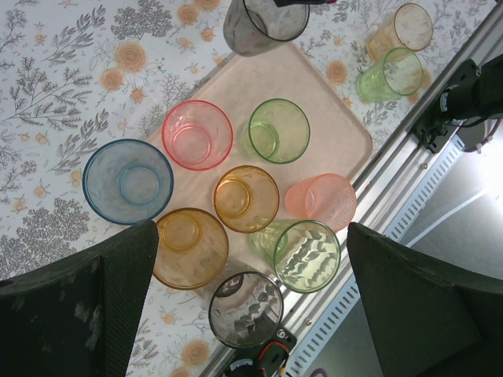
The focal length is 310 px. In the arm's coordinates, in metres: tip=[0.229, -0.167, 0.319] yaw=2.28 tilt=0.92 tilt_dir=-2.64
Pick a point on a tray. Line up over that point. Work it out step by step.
Tray: at (278, 74)
Going straight down, the gripper lands at: (208, 211)
Gap right in the picture ≈ 0.125 m
Gap up in the picture ≈ 0.209 m
Picture right, in the arm's axes = (cos(yaw), sin(yaw)) = (cos(2.28), sin(2.28)) = (-0.651, 0.759)
Picture up, in the arm's axes = (-sin(yaw), cos(yaw)) = (-0.759, -0.651)
Move = gap right · picture right + gap up · picture up = 0.125 · (-0.651, 0.759) + 0.209 · (-0.759, -0.651) = (-0.240, -0.041) m
New position = tip + move = (0.229, -0.167) + (-0.240, -0.041) = (-0.011, -0.208) m
Distance to move = √((-0.240)² + (-0.041)²) = 0.243 m
Lined up to begin with (within 0.02 m)? 0.243 ≥ 0.02, so no
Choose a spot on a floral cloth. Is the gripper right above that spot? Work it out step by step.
Floral cloth: at (95, 71)
Going straight down, the gripper lands at: (208, 211)
Gap right in the picture ≈ -0.139 m
Gap up in the picture ≈ 0.187 m
Picture right, in the arm's axes = (cos(yaw), sin(yaw)) = (cos(2.28), sin(2.28)) = (-0.651, 0.759)
Picture up, in the arm's axes = (-sin(yaw), cos(yaw)) = (-0.759, -0.651)
Move = gap right · picture right + gap up · picture up = -0.139 · (-0.651, 0.759) + 0.187 · (-0.759, -0.651) = (-0.051, -0.227) m
New position = tip + move = (0.229, -0.167) + (-0.051, -0.227) = (0.178, -0.394) m
Distance to move = √((-0.051)² + (-0.227)²) = 0.233 m
Lined up (within 0.02 m)? 0.233 ≥ 0.02, so no
